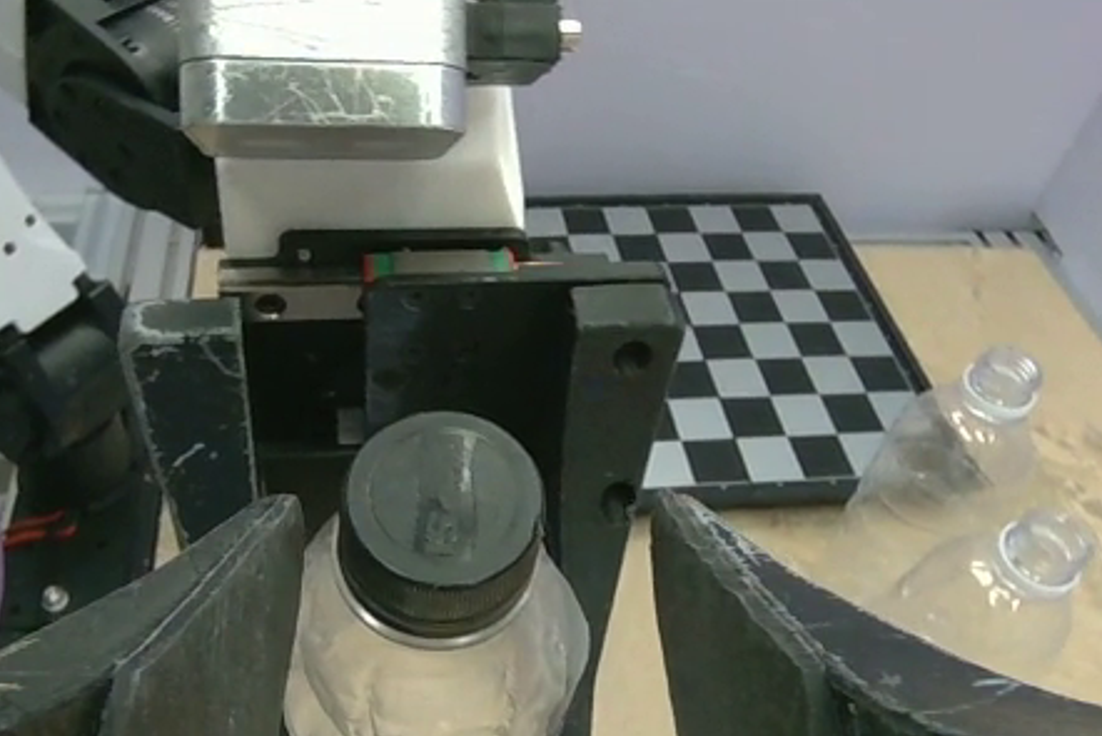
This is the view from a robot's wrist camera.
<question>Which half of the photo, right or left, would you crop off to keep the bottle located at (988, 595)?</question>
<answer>Left.</answer>
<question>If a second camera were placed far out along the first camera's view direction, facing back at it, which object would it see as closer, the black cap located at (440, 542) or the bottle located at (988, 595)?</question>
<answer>The bottle.</answer>
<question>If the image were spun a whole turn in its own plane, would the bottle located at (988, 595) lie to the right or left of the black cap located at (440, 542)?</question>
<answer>Right.</answer>
